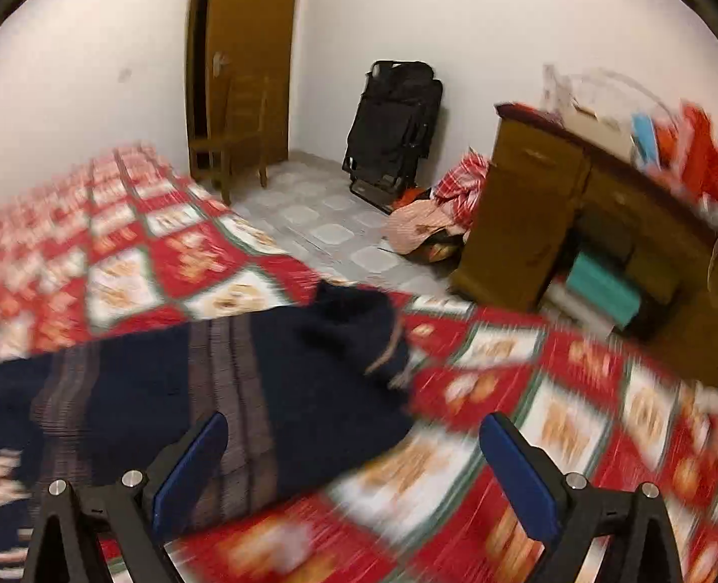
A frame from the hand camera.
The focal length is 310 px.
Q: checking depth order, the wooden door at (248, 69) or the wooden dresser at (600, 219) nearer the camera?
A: wooden dresser
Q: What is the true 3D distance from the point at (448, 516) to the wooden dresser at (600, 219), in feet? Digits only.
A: 3.4
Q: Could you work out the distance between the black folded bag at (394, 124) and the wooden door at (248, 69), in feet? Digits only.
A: 3.8
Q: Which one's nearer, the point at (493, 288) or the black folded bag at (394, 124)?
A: point at (493, 288)
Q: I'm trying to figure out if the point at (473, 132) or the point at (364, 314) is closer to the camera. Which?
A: point at (364, 314)
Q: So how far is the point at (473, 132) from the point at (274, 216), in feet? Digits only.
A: 3.9
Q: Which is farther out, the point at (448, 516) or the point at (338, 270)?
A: point at (338, 270)
